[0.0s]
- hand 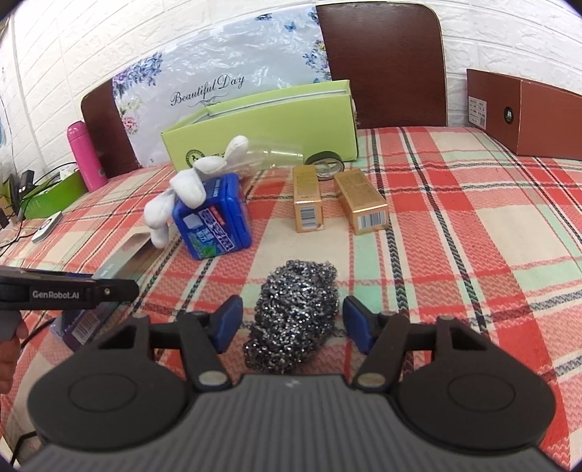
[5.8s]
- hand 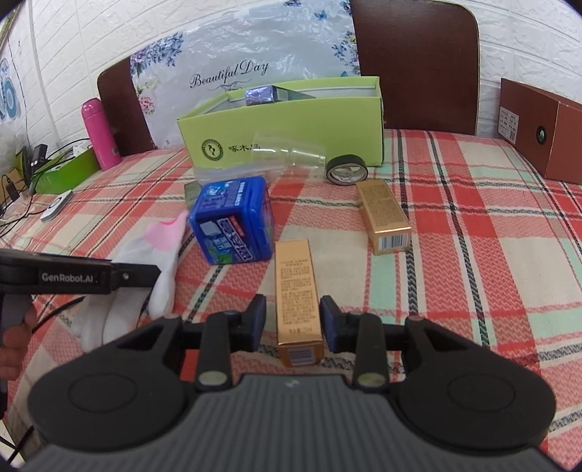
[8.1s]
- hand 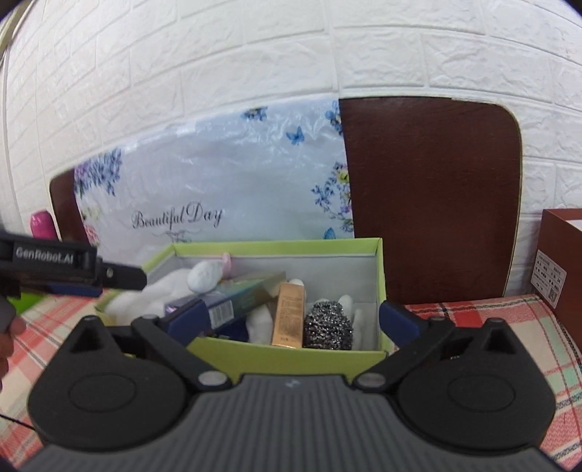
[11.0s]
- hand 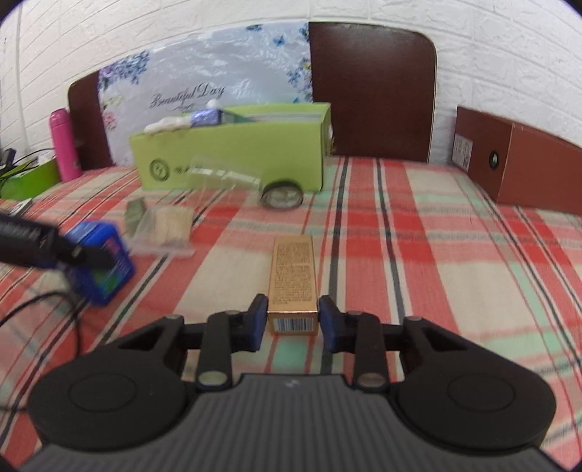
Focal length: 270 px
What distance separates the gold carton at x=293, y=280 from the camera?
14.2 cm.

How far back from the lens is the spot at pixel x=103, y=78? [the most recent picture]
43.0 cm.

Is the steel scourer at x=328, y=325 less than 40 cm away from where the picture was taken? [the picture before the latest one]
Yes.

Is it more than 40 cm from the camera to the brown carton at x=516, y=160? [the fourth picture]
No.

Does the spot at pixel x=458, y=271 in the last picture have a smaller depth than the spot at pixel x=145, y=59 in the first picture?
Yes.

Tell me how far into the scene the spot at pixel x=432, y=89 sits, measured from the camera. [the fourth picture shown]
36.1 cm.

